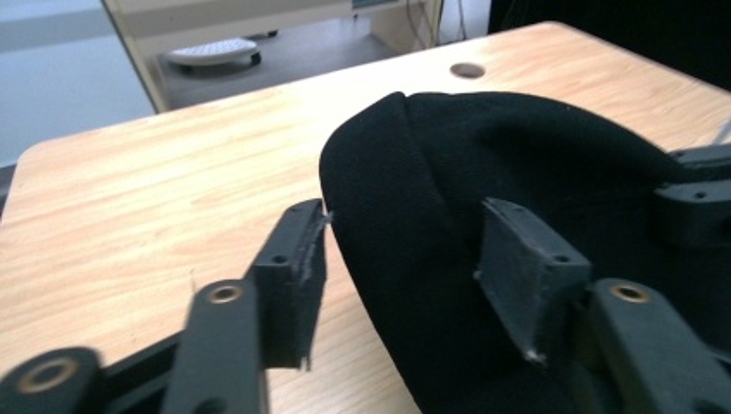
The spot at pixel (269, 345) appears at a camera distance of 75 mm.
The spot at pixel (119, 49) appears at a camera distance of 1121 mm.
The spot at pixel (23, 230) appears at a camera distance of 323 mm.
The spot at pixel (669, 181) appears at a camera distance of 114 mm.
